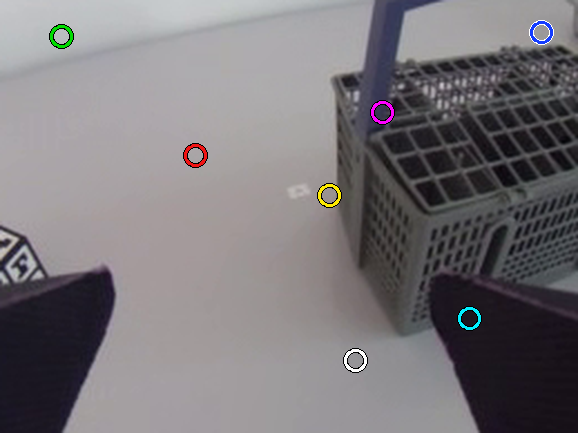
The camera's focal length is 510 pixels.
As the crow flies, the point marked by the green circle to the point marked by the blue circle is 0.712 meters.
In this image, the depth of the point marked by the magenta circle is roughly 0.278 meters.
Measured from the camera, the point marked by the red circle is 0.485 meters away.
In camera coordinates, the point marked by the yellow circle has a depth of 0.438 meters.
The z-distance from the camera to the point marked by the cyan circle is 0.094 meters.
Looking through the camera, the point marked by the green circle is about 0.647 meters away.
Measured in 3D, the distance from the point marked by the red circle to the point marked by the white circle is 0.262 meters.
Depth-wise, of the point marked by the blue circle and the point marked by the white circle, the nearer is the point marked by the white circle.
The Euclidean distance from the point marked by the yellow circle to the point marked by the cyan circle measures 0.346 meters.
